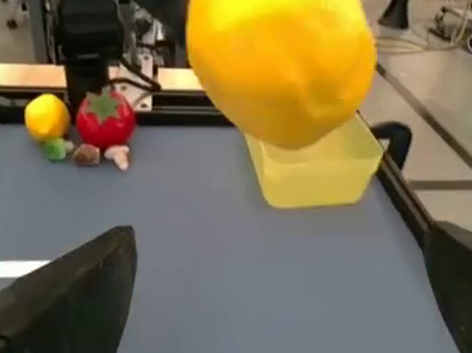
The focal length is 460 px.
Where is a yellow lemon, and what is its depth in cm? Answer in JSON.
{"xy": [47, 115], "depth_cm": 54.1}
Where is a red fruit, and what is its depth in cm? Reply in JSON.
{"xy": [106, 117], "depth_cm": 53.6}
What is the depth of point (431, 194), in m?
1.99
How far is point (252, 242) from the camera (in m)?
0.46
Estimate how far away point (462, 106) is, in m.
2.79
